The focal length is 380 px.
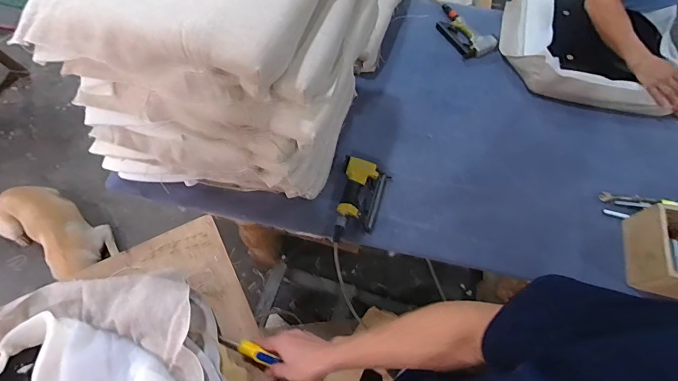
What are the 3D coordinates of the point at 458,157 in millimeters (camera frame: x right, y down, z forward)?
(369, -101, 1171)

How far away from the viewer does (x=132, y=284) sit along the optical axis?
0.618 m

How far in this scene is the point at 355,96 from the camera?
124.6 cm

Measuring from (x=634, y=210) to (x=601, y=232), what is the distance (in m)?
0.103

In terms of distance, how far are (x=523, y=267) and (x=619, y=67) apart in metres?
0.735

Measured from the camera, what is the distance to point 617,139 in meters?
1.185

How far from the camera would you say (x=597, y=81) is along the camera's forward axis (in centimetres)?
113.1

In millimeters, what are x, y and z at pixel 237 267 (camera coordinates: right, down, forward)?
(-481, 367, 1804)

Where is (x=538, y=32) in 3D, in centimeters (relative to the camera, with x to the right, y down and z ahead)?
(69.1, -54.7, 131.5)

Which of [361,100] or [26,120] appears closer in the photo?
[361,100]

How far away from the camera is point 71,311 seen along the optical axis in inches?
23.27

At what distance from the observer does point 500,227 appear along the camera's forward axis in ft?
3.627

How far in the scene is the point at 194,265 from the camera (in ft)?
2.372

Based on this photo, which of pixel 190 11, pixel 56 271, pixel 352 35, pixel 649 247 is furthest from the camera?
pixel 56 271

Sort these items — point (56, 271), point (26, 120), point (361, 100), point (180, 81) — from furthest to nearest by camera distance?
point (26, 120) > point (56, 271) > point (361, 100) > point (180, 81)

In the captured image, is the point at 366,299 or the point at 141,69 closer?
the point at 141,69

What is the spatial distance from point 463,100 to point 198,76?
2.952 feet

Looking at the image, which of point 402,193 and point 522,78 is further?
point 522,78

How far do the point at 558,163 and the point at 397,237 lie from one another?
0.552 m

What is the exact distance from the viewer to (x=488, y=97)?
1.249 meters

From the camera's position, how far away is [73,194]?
69.14 inches

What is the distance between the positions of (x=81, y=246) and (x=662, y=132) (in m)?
2.184

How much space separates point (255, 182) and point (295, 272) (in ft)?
2.572
